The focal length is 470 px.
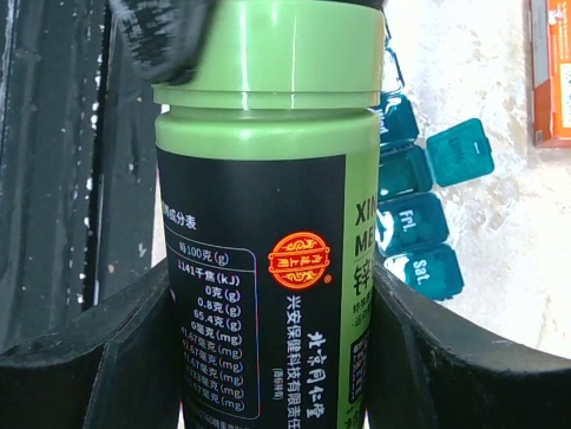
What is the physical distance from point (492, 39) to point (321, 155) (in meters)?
0.25

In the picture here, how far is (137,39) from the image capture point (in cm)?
7.7

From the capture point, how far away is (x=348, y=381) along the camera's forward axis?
0.349 ft

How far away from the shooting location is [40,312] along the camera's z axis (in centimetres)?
28.3

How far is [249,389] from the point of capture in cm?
9.8

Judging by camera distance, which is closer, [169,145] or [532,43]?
[169,145]

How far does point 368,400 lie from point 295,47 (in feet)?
0.30

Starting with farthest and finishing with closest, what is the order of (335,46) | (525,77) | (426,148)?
(525,77) > (426,148) > (335,46)

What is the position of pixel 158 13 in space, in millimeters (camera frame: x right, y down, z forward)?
(-20, -32, 73)

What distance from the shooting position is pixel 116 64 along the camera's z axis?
29.7 cm

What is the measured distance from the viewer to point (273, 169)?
8.3cm

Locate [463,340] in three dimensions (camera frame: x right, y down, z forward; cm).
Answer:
(3.0, 2.2, 8.0)

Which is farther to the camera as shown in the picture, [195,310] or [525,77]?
[525,77]

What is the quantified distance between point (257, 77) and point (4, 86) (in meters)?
0.28

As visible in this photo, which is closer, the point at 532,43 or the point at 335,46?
the point at 335,46

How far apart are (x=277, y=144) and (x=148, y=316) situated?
0.145ft

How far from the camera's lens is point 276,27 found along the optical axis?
0.246ft

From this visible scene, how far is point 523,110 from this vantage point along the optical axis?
27.7 centimetres

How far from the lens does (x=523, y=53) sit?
27.9 cm

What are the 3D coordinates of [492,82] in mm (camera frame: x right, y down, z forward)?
(125, -80, 279)

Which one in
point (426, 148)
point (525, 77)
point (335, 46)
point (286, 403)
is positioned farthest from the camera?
point (525, 77)

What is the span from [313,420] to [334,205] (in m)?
0.05

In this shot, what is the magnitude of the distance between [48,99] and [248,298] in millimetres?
264
